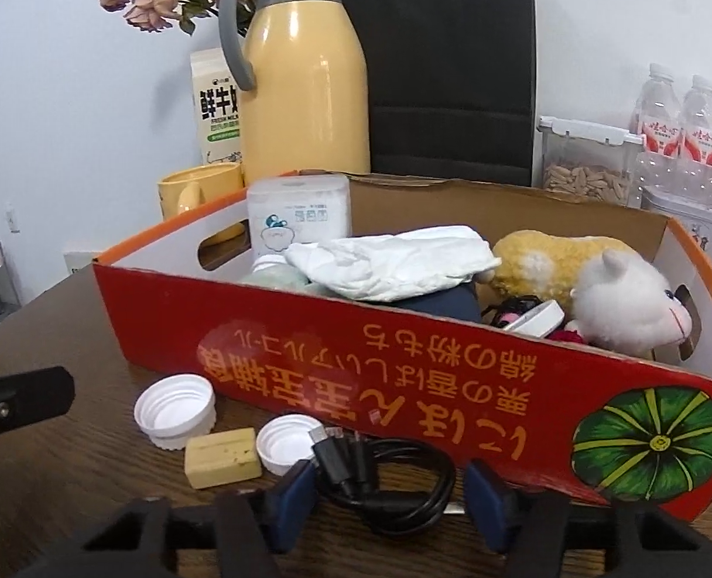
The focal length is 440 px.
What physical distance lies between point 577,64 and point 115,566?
640 mm

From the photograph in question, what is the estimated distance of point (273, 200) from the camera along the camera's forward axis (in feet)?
0.861

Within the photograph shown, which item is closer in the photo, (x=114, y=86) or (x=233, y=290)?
(x=233, y=290)

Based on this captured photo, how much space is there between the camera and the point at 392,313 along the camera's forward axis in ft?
0.463

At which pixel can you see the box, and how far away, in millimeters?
(449, 388), 144 millimeters

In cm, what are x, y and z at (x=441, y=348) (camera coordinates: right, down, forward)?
(2.8, 1.9, 13.9)

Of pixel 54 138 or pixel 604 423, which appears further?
pixel 54 138

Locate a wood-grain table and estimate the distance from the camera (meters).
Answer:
[68, 506], 0.150 meters

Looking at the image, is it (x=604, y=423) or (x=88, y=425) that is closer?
(x=604, y=423)

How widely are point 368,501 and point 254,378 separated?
0.089 metres

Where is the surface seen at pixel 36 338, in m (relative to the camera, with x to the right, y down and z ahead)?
(-0.282, 0.028, 0.306)

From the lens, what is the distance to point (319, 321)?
0.157 m

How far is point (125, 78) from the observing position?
2.541 ft

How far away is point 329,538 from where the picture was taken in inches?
5.41

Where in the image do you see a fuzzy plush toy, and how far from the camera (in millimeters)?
[618, 295], 170 millimeters

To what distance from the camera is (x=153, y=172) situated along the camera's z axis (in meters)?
0.848

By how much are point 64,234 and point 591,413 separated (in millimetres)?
1371

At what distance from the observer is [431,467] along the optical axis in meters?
0.158

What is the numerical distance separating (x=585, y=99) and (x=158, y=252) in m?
0.538

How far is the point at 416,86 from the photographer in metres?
0.479
